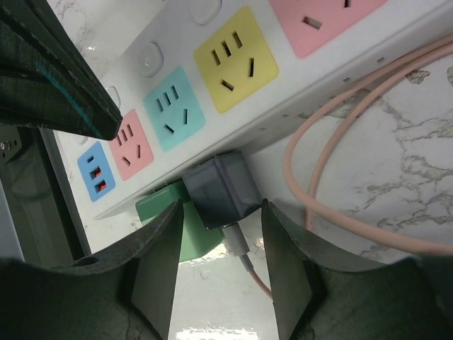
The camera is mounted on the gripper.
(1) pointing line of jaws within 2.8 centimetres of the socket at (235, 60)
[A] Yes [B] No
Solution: [B]
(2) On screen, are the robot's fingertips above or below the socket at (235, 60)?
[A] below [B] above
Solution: [A]
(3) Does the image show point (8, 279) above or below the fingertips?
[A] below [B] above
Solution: [A]
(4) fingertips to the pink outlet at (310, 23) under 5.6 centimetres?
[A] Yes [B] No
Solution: [B]
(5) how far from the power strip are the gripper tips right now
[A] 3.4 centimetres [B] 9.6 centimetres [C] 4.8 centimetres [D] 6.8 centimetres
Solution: [D]
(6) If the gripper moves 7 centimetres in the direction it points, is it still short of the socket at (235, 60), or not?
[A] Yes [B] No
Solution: [B]
